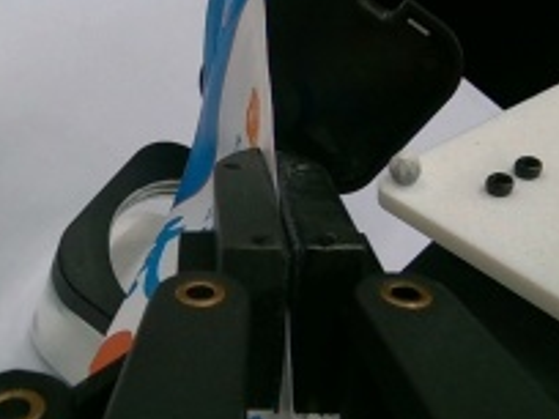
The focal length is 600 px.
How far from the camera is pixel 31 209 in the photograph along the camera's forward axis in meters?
0.263

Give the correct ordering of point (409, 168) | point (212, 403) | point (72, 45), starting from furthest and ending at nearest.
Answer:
1. point (72, 45)
2. point (409, 168)
3. point (212, 403)

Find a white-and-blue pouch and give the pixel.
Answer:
[228,69]

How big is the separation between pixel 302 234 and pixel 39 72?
268mm

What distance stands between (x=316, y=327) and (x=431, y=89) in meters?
0.126

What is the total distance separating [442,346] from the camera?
0.221ft

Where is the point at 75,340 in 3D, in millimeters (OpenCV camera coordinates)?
(-72, 46, 202)

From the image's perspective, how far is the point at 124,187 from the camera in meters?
0.195

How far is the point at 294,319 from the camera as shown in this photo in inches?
3.31

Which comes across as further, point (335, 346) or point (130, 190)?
point (130, 190)

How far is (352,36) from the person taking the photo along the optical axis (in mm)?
189

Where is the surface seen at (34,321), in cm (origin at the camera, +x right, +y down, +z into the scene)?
(-9.5, 4.4, 22.1)

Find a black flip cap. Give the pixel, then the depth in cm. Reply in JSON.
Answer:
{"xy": [352, 69], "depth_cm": 19.5}

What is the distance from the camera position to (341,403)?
0.277 ft

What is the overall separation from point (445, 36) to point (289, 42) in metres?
0.048

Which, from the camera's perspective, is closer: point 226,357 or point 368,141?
point 226,357

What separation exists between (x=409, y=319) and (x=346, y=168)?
0.147 meters

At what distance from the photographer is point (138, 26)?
0.354 metres

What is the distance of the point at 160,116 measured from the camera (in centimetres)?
32.7
